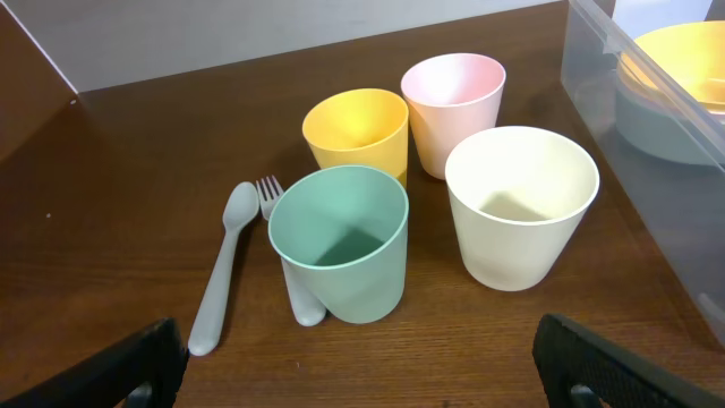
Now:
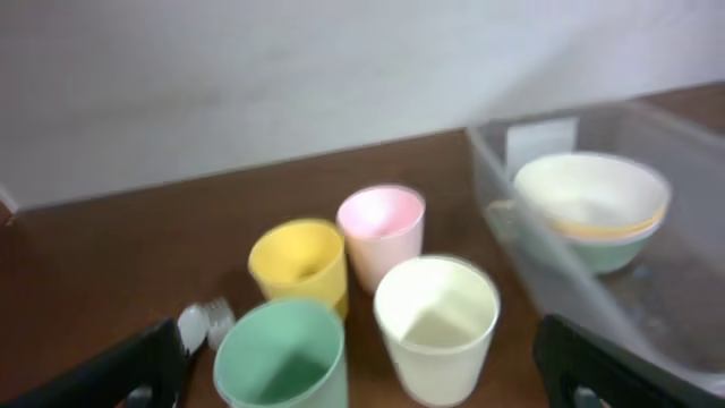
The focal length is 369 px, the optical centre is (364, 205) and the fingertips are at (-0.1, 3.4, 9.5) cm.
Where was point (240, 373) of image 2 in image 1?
[294, 239]
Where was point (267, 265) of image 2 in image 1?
[322, 133]
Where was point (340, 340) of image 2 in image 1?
[405, 207]
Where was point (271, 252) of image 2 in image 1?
[326, 119]
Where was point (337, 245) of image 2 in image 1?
[401, 112]
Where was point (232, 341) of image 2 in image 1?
[286, 204]
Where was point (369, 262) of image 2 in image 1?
[436, 135]
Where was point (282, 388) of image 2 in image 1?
[339, 255]
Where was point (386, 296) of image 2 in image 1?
[460, 165]
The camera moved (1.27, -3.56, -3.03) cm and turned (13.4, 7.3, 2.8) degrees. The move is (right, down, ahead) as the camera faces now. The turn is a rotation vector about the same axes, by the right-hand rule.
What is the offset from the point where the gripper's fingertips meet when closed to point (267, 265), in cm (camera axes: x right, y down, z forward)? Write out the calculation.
Match in image 1: (322, 133)
Lens distortion: small
Corrected for the turn = (322, 133) rotated by (-13.4, -7.3, -2.8) degrees = (273, 223)
Disparity in y = 223 - 265 = -42 px
Pixels from centre = 223 - 205 = 18 px
Depth = (focal length · move down - pixels from centre · move ahead) / disparity = (369 · (-3.56) - 18 · (-3.03)) / (-42) = (-1313.64 - (-54.54)) / (-42) = -1259.1 / (-42) = 30.0 cm
Right of the camera = (x - centre x) · depth / focal length = (267 - 364) · 30.0 / 369 = -7.9 cm
Down from the camera = (y - centre y) · depth / focal length = (265 - 205) · 30.0 / 369 = 4.9 cm
From the fingertips = (right, down, depth) - fingertips = (-7.9, 4.9, 30.0) - (-0.1, 3.4, 9.5) = (-7.8, 1.5, 20.5) cm
Would closing now pinch that exact spot? no
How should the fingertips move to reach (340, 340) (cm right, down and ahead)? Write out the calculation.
Match in image 1: (405, 207)
Lens distortion: small
Corrected for the turn = (405, 207) rotated by (-13.4, -7.3, -2.8) degrees = (360, 294)
Disparity in y = 294 - 340 = -46 px
Pixels from centre = 294 - 205 = 89 px
Depth = (focal length · move down - pixels from centre · move ahead) / disparity = (369 · (-3.56) - 89 · (-3.03)) / (-46) = (-1313.64 - (-269.67)) / (-46) = -1043.97 / (-46) = 22.7 cm
Right of the camera = (x - centre x) · depth / focal length = (340 - 364) · 22.7 / 369 = -1.5 cm
Down from the camera = (y - centre y) · depth / focal length = (340 - 205) · 22.7 / 369 = 8.3 cm
From the fingertips = (right, down, depth) - fingertips = (-1.5, 8.3, 22.7) - (-0.1, 3.4, 9.5) = (-1.4, 4.9, 13.2) cm
Would closing now pinch that exact spot? no
